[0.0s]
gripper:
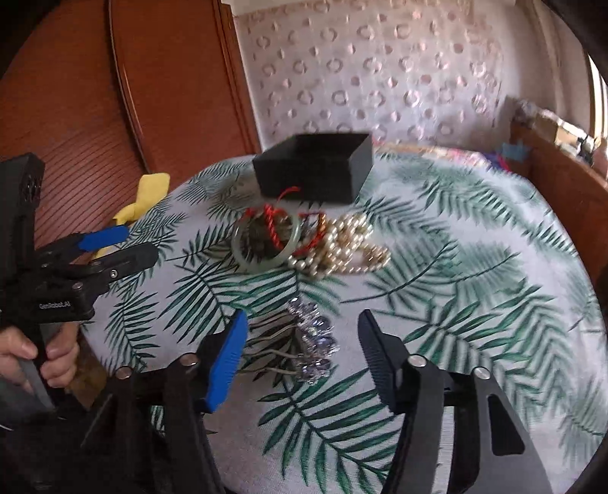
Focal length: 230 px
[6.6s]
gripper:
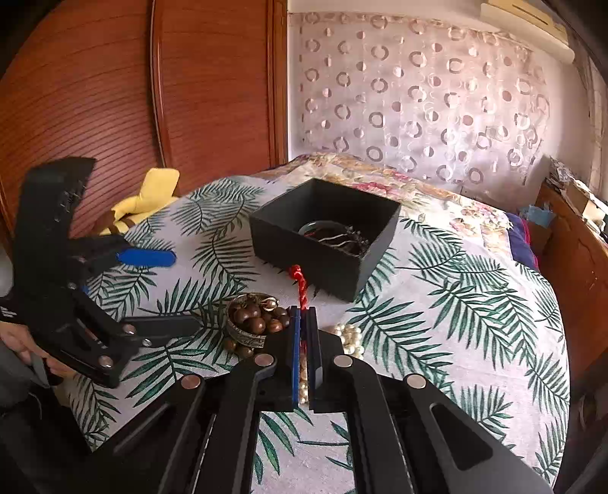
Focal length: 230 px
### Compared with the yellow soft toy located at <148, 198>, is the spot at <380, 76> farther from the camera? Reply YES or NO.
YES

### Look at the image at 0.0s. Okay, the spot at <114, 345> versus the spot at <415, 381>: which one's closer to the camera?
the spot at <415, 381>

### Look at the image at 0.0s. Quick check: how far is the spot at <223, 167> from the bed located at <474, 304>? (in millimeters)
509 millimetres

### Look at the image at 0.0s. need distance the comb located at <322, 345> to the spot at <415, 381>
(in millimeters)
77 millimetres

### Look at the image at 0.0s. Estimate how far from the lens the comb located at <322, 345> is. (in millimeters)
135 millimetres

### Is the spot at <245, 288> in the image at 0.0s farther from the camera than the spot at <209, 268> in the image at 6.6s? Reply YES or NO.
NO

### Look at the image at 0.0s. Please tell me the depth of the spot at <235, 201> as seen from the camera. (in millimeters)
321 millimetres

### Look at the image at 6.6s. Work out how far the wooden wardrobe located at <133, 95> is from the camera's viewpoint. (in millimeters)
523 millimetres

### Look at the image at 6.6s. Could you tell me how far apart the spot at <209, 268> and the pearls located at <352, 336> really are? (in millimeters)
175 millimetres

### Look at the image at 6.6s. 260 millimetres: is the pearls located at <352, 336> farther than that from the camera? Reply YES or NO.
NO

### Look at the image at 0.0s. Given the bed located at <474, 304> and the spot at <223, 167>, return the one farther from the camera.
the spot at <223, 167>

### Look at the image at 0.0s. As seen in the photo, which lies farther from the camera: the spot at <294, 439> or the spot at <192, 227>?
the spot at <192, 227>

